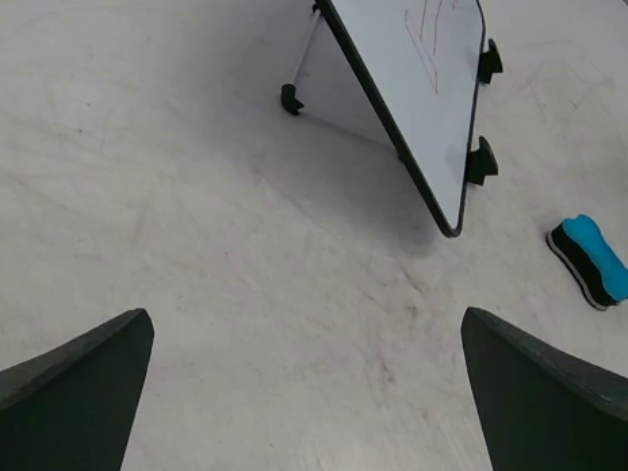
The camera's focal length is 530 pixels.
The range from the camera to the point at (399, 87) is 29.9 centimetres.
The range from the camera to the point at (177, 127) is 34.3 centimetres.
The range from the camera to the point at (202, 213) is 31.1 centimetres.
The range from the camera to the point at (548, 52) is 59.7 centimetres.
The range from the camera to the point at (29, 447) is 8.2 centimetres.
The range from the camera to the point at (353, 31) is 25.9 centimetres.
